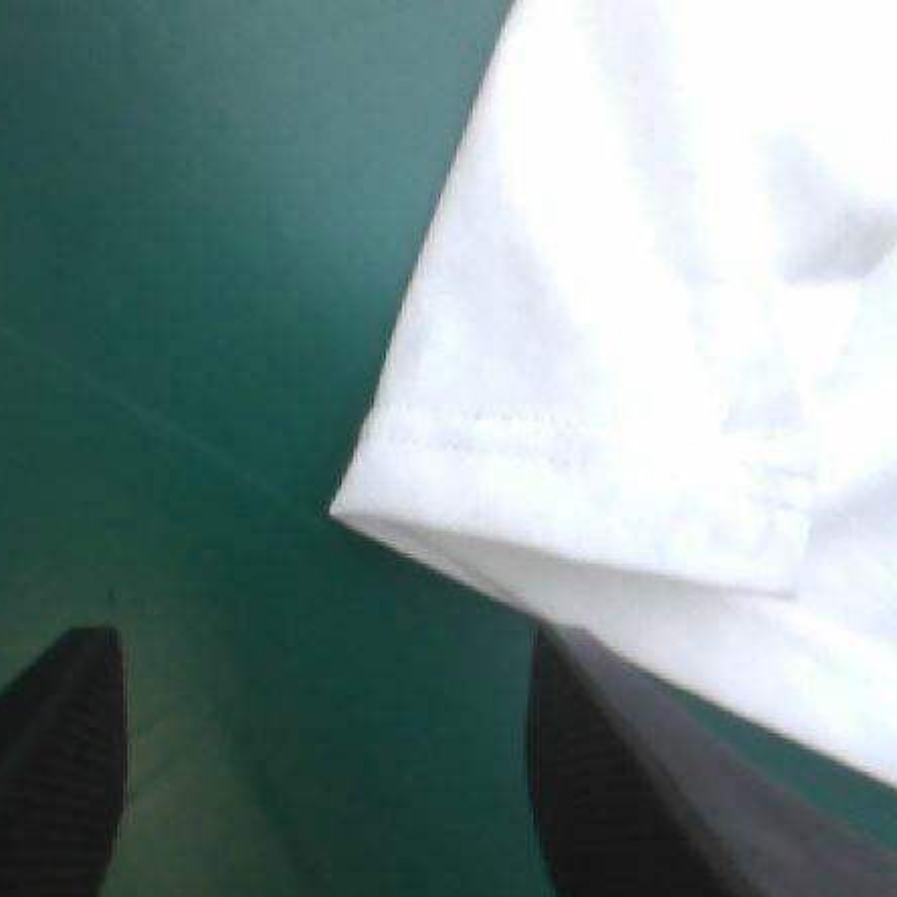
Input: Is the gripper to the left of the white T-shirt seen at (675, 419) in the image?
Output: Yes
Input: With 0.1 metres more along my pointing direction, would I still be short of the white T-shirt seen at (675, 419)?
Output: No
